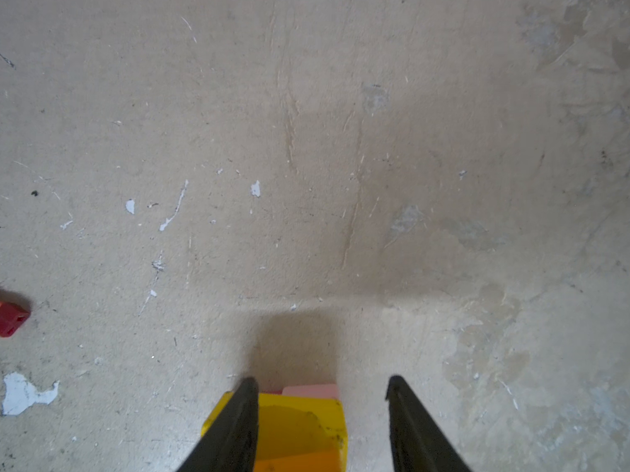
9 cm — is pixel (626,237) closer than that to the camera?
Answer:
no
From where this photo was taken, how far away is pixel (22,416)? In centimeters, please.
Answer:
about 15.4 cm
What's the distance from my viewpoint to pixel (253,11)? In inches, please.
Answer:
about 6.7 in
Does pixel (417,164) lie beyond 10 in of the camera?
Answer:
no
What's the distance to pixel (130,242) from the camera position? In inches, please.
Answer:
about 6.3 in
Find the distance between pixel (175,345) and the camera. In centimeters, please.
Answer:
about 15.6 cm
